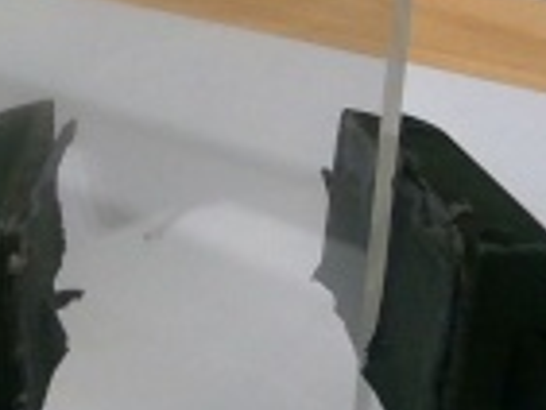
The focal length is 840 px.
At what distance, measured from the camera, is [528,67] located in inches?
14.45

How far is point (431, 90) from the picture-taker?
327 millimetres

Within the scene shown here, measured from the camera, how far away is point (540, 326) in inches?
3.16

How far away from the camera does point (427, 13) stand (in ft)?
1.331
